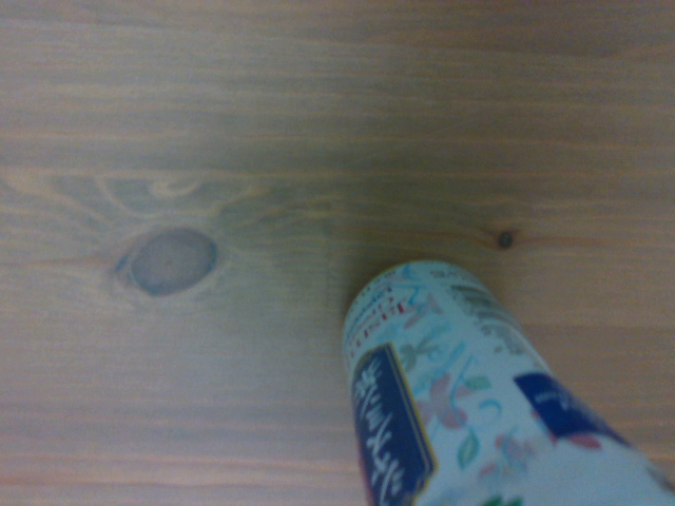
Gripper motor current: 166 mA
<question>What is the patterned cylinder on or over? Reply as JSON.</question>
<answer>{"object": "patterned cylinder", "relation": "on or over", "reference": "wooden surface"}</answer>
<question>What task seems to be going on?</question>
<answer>Possibly handling a patterned cylindrical container</answer>
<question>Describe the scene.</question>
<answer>A pale cylindrical container with a floral pattern and a dark blue label with white writing sits at the lower right. Behind it is a wooden surface with visible grain and two knots. The image is dim and somewhat blurry.</answer>
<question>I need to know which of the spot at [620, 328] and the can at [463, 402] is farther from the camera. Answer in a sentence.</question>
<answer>Of the spot at [620, 328] and the can at [463, 402], the one farther from the camera is the spot at [620, 328].</answer>
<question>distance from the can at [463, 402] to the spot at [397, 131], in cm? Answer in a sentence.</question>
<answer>The direct distance between the can at [463, 402] and the spot at [397, 131] works out to 10.7 centimetres.</answer>
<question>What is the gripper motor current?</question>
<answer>166 mA</answer>
